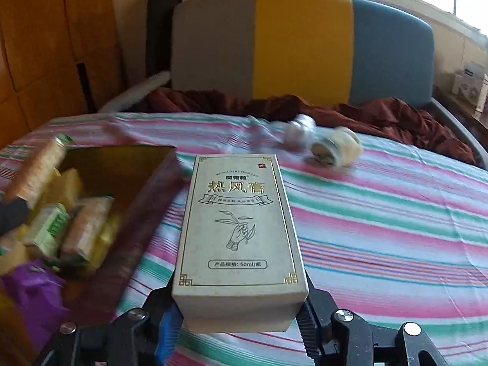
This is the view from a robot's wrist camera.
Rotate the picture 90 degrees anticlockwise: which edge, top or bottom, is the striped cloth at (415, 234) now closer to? Top
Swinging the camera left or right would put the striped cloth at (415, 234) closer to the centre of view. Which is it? Right
